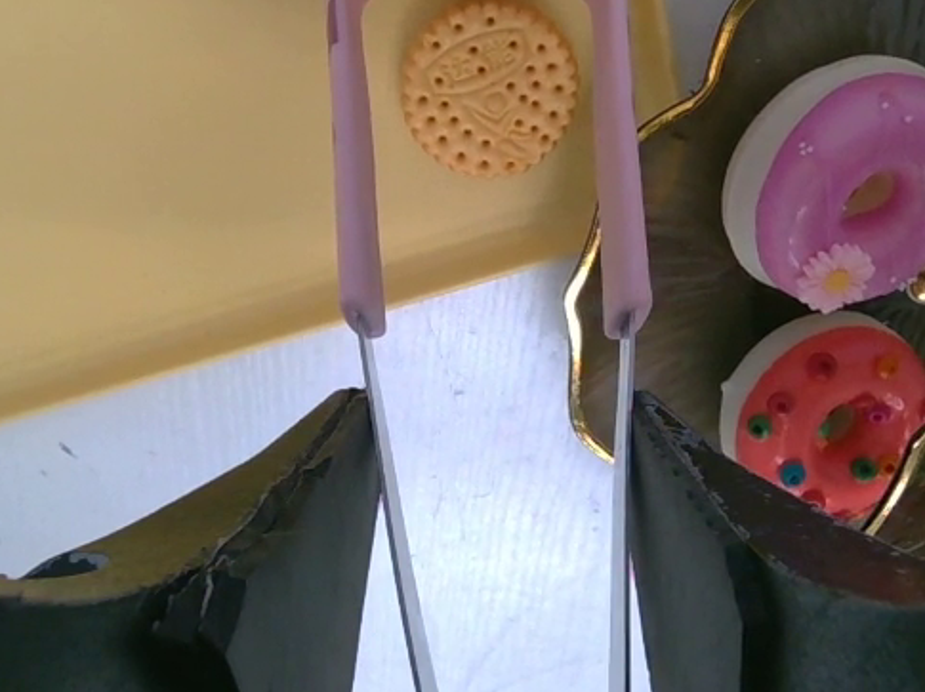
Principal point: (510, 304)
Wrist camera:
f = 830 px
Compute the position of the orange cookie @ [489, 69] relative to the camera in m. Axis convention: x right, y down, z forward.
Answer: (-0.005, -0.064, 0.223)
